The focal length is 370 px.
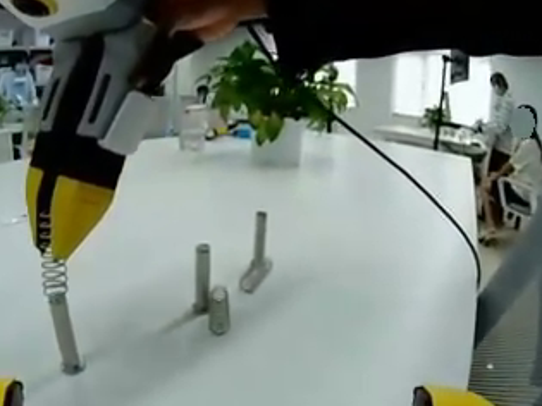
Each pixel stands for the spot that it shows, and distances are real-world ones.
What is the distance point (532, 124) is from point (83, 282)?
3573 mm

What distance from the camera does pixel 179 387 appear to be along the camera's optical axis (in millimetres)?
201

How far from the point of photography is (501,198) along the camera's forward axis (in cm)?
268.3

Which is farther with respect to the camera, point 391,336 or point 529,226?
point 529,226

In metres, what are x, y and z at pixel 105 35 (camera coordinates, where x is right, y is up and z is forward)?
(-0.083, 0.089, 0.161)

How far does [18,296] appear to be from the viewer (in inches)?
10.48

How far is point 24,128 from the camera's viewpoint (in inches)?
98.05

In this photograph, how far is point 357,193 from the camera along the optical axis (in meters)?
0.728

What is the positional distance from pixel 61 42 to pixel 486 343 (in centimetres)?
43.8

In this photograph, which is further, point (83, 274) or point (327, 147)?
point (327, 147)

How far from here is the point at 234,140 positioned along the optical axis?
148.7cm

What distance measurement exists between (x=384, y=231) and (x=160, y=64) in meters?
0.433

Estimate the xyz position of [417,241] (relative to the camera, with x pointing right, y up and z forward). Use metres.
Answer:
(0.209, -0.052, 0.488)

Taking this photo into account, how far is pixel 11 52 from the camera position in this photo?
4119 millimetres

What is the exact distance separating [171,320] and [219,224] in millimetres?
239

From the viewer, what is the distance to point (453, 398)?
0.297 feet

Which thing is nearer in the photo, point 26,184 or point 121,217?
point 26,184

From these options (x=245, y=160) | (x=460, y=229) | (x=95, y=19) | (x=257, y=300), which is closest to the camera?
(x=95, y=19)

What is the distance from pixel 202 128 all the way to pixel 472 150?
9.153ft

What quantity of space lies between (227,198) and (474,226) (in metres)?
0.446

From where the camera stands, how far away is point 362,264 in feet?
1.336

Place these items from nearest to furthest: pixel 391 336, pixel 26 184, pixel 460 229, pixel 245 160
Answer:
pixel 26 184
pixel 391 336
pixel 460 229
pixel 245 160

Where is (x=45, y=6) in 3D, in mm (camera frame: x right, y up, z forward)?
(-103, 97, 131)
